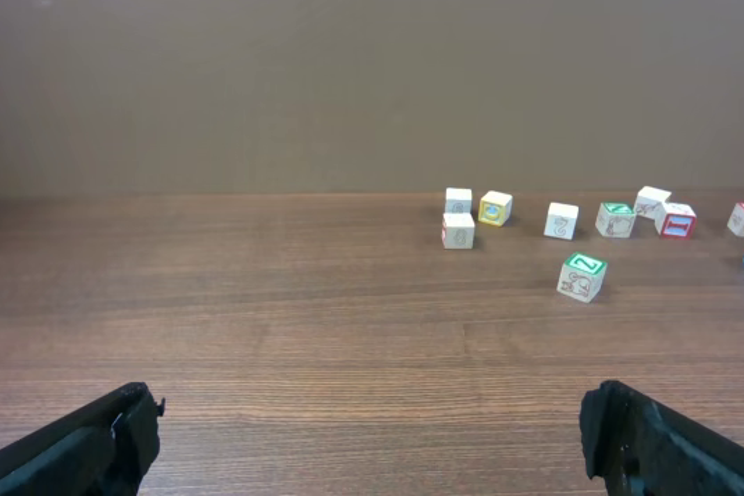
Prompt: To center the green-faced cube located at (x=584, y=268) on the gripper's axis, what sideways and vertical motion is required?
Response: 0.182m right, 0.118m down.

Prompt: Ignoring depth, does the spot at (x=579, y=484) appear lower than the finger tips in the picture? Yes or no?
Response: Yes.

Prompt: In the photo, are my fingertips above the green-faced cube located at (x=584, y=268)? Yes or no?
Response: No.

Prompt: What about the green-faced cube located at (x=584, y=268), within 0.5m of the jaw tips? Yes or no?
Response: Yes.

